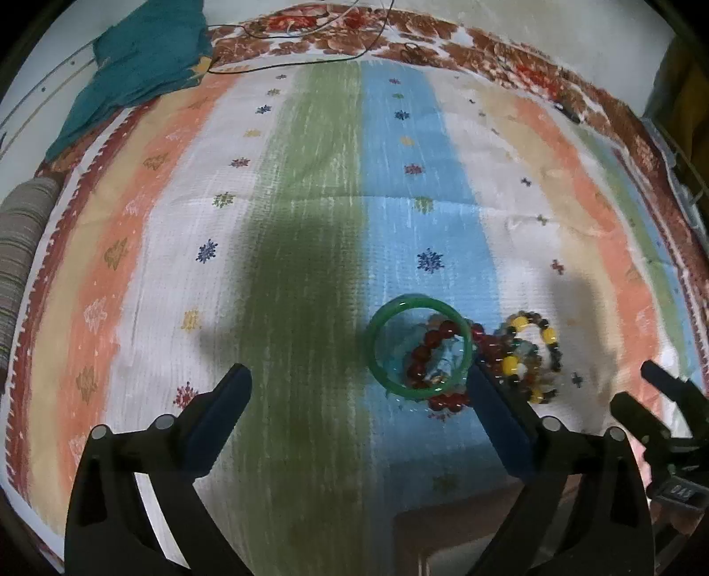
the spot at pixel x=396, y=407 observed depth ... 7 in.
lens-to-spot at pixel x=288, y=418 distance ... 6 in.
foreground pick, the spot at pixel x=530, y=354 vs the spot at pixel x=384, y=103 ... The spot at pixel x=530, y=354.
the spot at pixel x=464, y=424 distance from lens ... 7 in.
the spot at pixel x=384, y=103 distance from the spot at pixel x=347, y=201 ... 8 in.
more distant of the spot at pixel x=400, y=320 / the spot at pixel x=347, y=201 ... The spot at pixel x=347, y=201.
